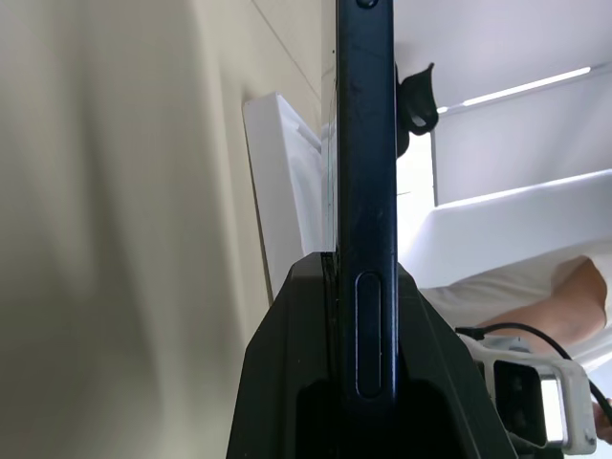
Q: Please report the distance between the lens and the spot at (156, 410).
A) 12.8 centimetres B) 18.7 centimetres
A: A
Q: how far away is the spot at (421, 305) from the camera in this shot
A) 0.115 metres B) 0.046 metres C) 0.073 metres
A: C
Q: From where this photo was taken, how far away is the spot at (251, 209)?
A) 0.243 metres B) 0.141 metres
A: A
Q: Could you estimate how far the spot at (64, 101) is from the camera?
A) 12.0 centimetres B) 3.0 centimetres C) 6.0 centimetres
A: A
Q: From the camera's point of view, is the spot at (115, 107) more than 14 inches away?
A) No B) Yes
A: A
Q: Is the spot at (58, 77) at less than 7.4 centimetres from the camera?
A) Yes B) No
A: B
